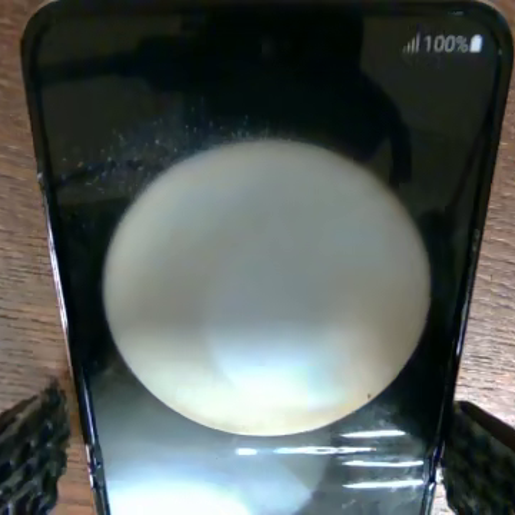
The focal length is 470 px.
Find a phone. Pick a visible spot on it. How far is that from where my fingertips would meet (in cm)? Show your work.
Where the fingertips would meet: pixel (258, 423), depth ≈ 9.5 cm
Phone: pixel (262, 272), depth ≈ 8.0 cm
Ahead = object depth − fingertip depth = 8.0 − 9.5 = -1.5 cm
Right of the fingertips ≈ 0.1 cm
Down from the fingertips ≈ -3.1 cm
Total distance = √(ahead² + right² + down²) = √((-1.5)² + 0.1² + (-3.1)²) = 3.4 cm
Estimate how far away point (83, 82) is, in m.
0.07
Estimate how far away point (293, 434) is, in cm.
9.2
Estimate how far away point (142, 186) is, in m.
0.08
